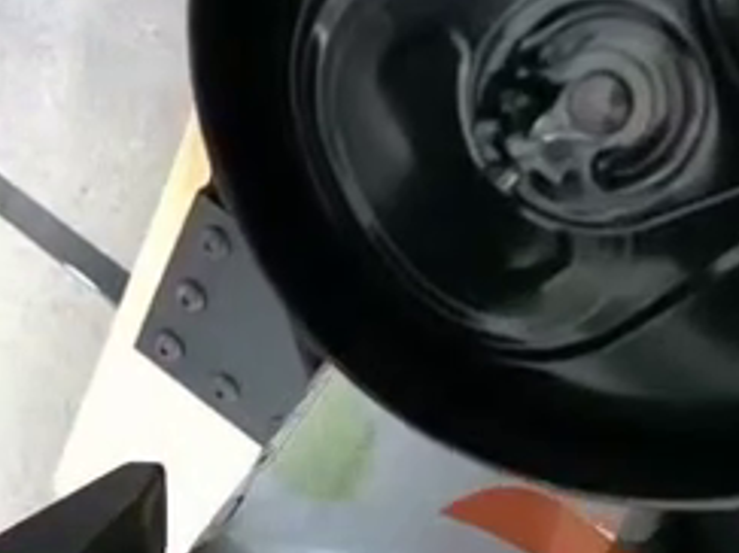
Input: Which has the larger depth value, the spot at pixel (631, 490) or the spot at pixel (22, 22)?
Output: spot at pixel (22, 22)
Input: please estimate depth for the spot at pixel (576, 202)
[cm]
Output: 6.4
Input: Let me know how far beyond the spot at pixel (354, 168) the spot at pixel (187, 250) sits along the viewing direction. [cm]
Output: 18.8
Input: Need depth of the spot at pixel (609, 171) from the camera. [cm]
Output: 6.2
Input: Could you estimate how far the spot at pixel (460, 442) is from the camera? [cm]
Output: 6.7
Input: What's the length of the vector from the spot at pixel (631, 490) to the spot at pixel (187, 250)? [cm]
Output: 20.3
